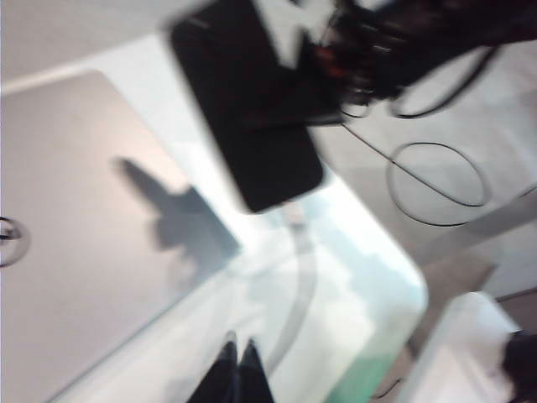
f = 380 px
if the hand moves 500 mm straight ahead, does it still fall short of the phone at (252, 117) No.
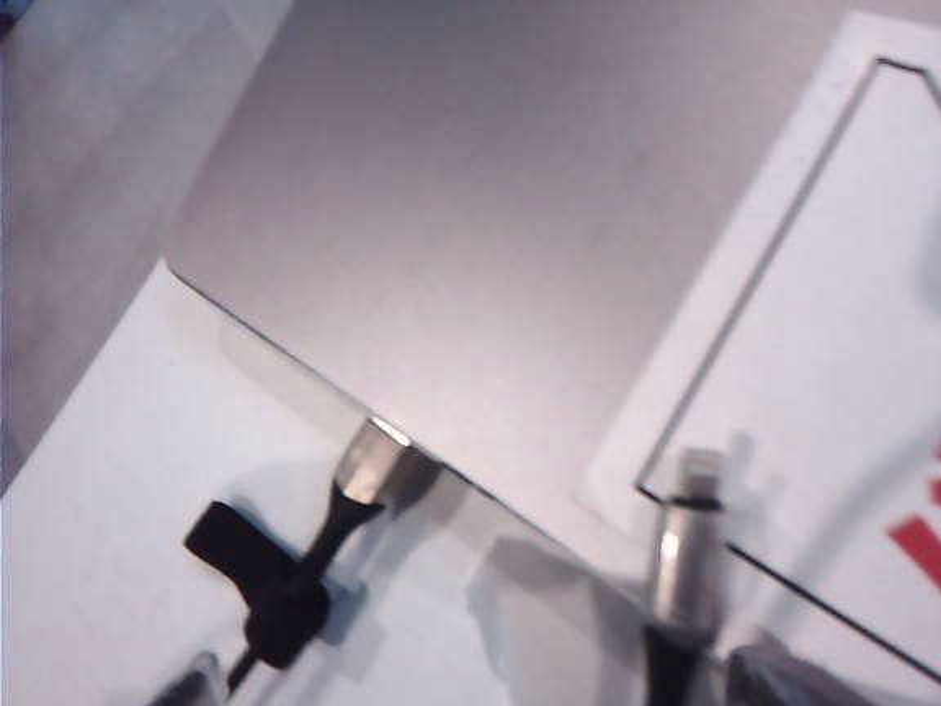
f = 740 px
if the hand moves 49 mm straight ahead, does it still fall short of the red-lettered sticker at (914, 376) No.
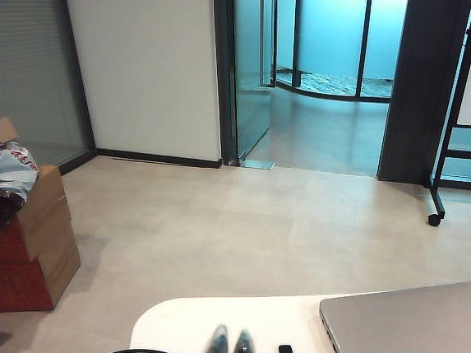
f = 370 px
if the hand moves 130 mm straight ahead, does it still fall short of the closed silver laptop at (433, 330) Yes.
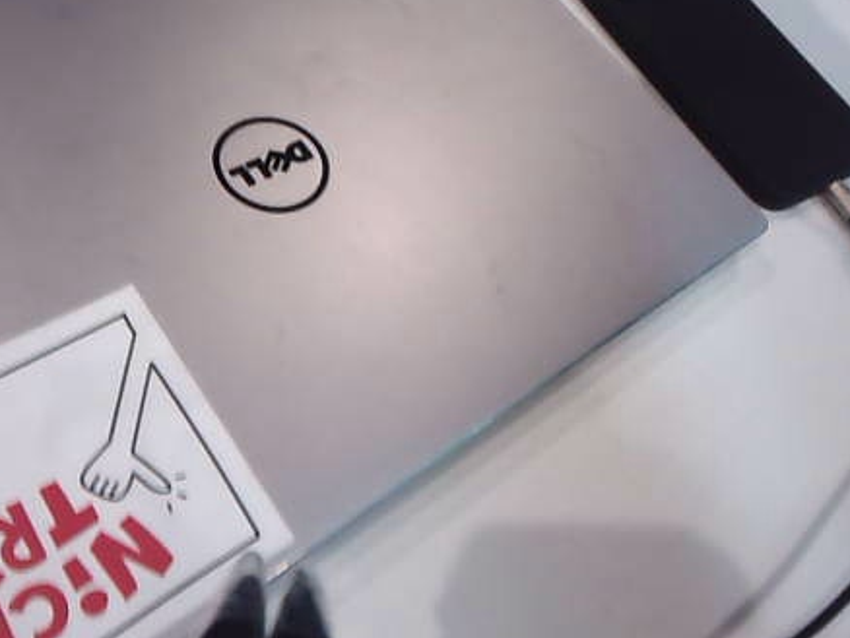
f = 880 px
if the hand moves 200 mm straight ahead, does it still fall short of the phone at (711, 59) Yes.
